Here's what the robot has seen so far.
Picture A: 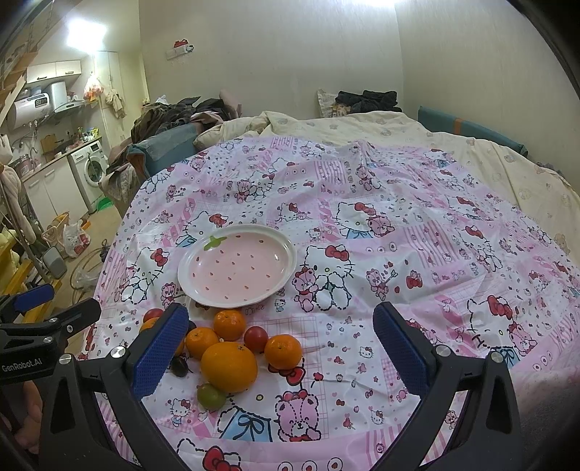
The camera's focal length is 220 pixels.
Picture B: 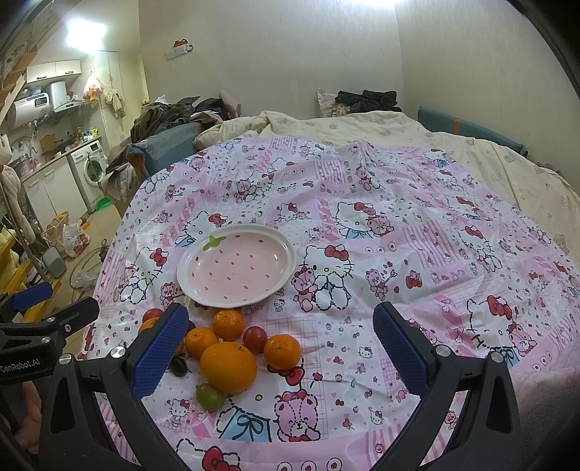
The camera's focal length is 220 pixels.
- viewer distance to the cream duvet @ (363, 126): 1101 millimetres
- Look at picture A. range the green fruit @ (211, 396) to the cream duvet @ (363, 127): 1335 millimetres
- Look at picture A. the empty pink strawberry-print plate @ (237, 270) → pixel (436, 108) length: 1588 millimetres
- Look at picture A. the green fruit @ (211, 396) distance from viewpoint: 186 millimetres
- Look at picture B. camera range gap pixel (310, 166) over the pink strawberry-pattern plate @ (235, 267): 220 millimetres
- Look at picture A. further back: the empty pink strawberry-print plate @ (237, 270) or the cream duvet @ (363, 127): the cream duvet
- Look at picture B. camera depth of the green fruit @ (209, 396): 185 millimetres
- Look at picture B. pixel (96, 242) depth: 1436 millimetres
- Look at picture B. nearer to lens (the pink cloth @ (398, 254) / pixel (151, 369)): pixel (151, 369)
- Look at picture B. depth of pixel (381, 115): 1107 millimetres
